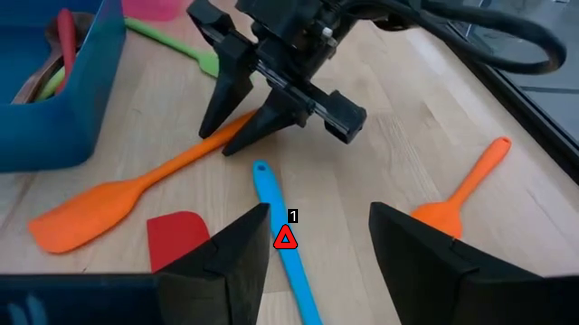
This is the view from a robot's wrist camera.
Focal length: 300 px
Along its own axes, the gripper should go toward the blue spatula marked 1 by 14 mm to the left and 62 mm down.
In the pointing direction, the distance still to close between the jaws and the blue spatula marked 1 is 79 mm.
